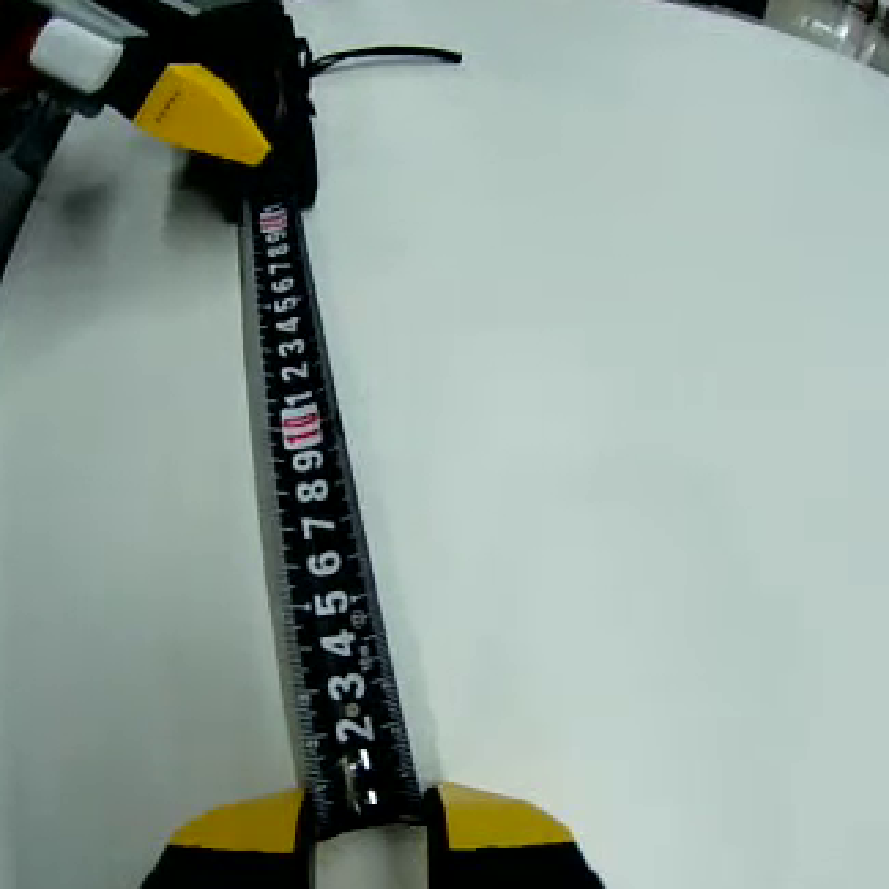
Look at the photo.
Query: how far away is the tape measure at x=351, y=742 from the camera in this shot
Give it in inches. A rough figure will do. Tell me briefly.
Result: Along the camera's viewing axis, the tape measure at x=351, y=742 is 5 inches out.
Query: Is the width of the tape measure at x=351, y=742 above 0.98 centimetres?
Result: yes
